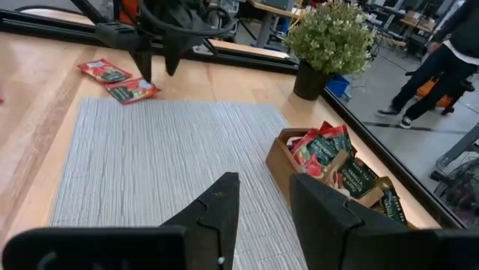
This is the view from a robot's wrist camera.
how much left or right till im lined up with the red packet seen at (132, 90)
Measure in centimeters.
20.5 to the left
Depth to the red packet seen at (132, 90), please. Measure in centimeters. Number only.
42.7
